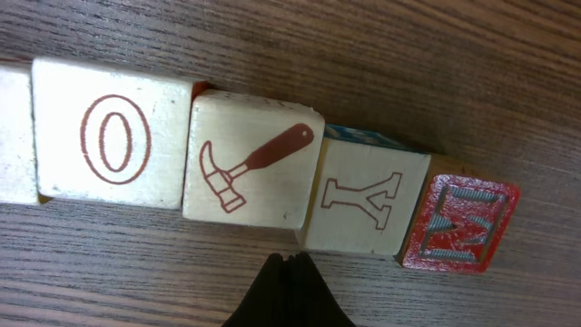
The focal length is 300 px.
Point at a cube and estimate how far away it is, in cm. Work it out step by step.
Position in the image: (255, 134)
Opposite edges: (187, 152), (315, 168)
Apparent size = √((315 - 187)² + (168 - 152)²) = 129 px
True size ≈ 3.1 cm
Distance from the camera = focal length · true size / apparent size = 300 · 3.1 / 129 = 7.2 cm
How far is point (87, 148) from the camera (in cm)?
6.3
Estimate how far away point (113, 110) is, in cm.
6.2
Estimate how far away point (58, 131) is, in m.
0.061
